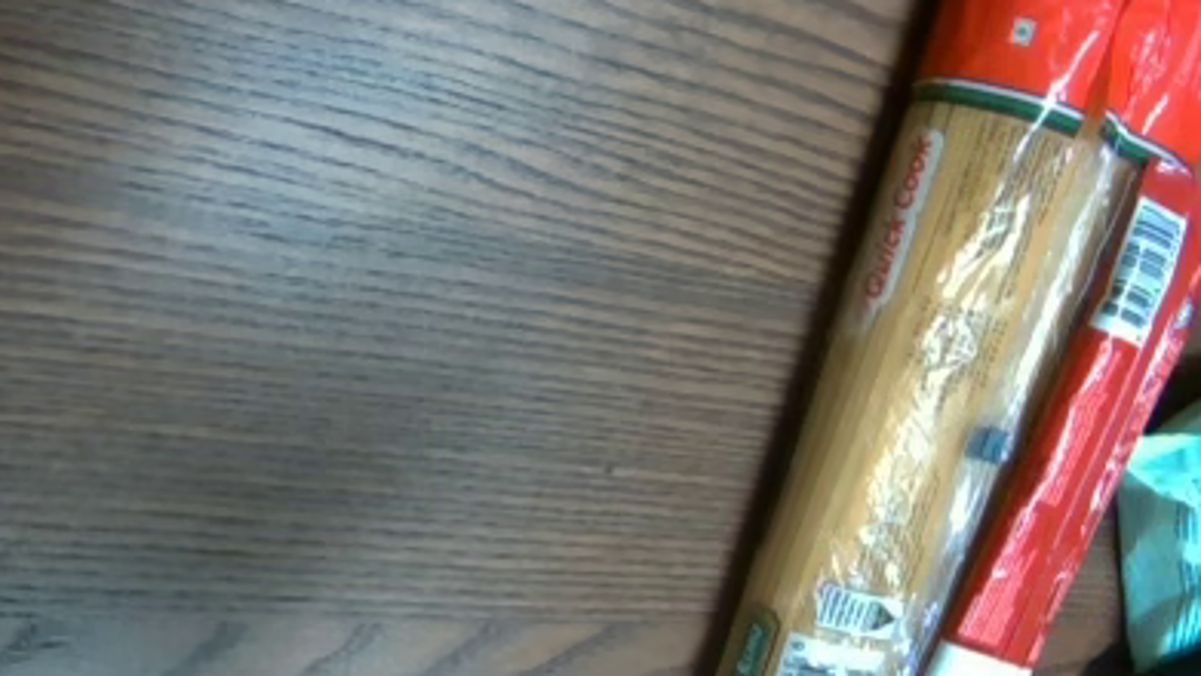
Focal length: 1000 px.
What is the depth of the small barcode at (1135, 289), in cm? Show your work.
Real size ≈ 3.2 cm
Endpoints: (1117, 337), (1166, 211)
Size in the image = sqrt((1166 - 1117)^2 + (337 - 211)^2) = 135 px
Distance = focal length * real size / size in the image = 1000 * 3.2 / 135 = 23.7 cm
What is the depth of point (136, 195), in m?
0.191
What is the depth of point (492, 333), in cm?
22.4
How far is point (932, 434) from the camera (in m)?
0.238
